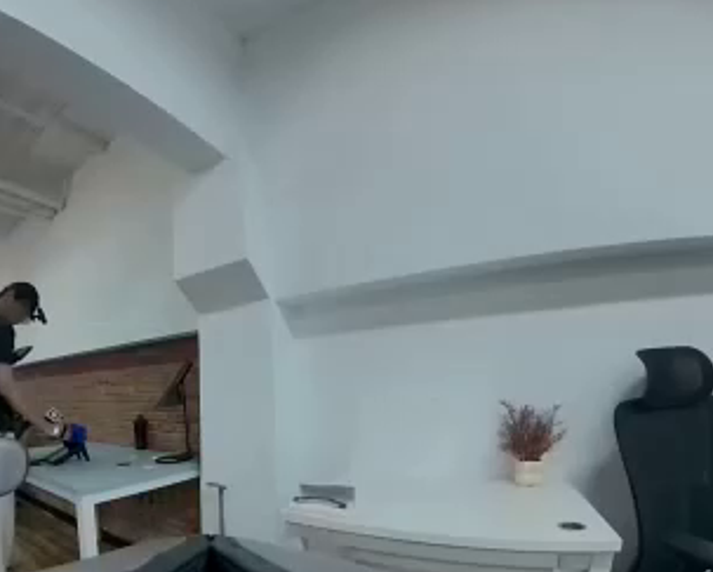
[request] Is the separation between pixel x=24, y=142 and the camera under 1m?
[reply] No.
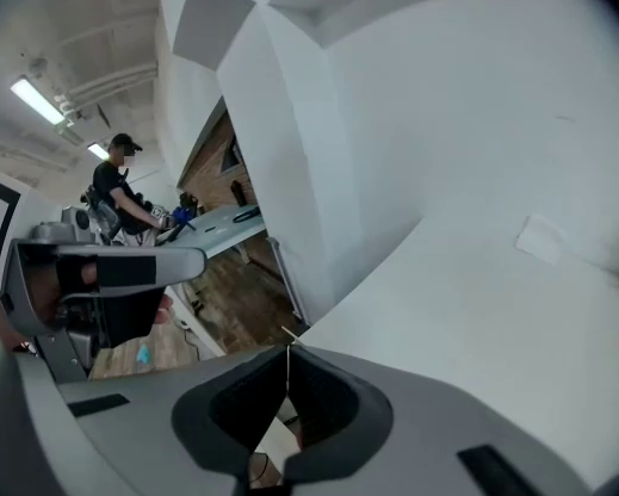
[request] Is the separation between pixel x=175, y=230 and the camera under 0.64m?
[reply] No.
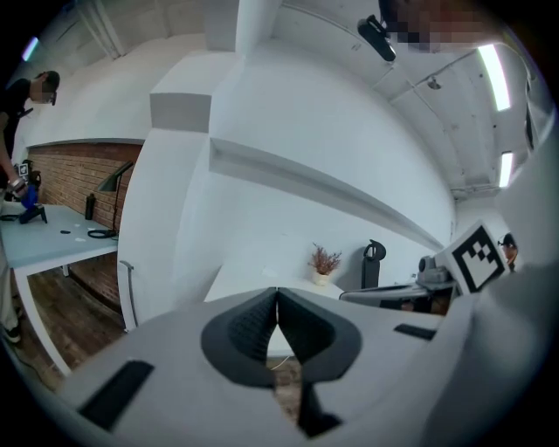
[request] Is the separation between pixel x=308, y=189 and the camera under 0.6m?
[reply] No.
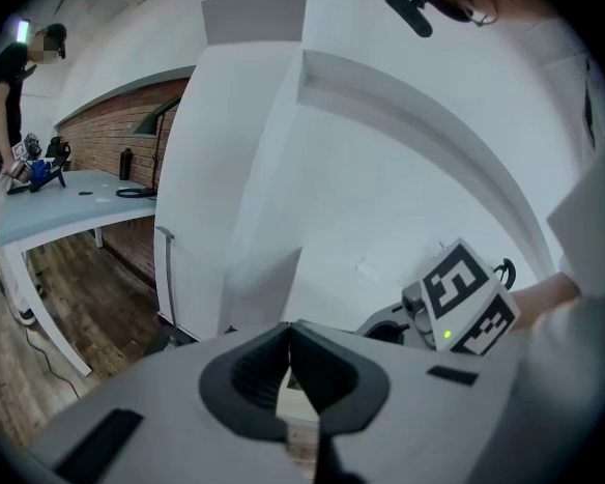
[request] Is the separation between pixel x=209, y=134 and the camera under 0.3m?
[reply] No.
